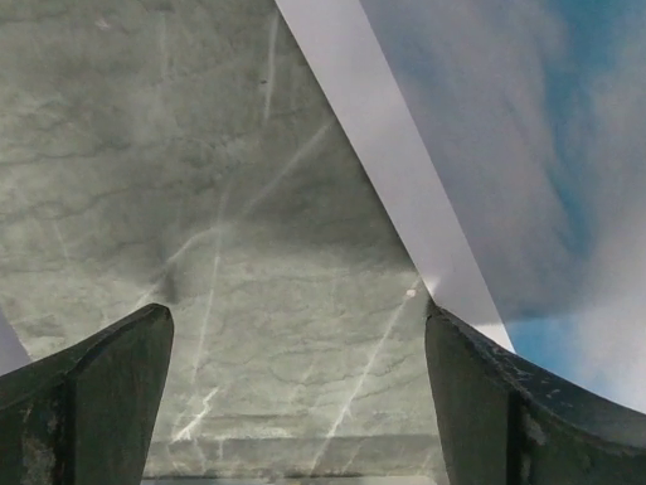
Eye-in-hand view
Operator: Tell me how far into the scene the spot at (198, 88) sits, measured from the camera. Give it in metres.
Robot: 0.118 m.
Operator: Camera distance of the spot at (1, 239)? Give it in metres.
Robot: 0.148 m.
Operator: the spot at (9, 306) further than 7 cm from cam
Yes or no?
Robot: Yes.
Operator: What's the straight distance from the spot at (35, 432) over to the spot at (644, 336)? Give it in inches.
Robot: 5.9 in.
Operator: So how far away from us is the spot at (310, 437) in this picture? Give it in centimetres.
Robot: 19.2 cm.
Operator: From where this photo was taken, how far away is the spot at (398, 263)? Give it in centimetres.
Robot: 14.2 cm.
